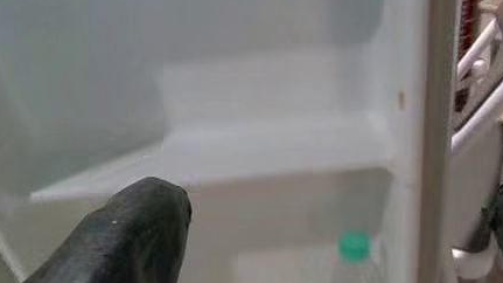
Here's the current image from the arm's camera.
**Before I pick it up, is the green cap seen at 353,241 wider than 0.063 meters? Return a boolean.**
False

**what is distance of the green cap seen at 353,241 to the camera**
It's about 0.492 meters away.

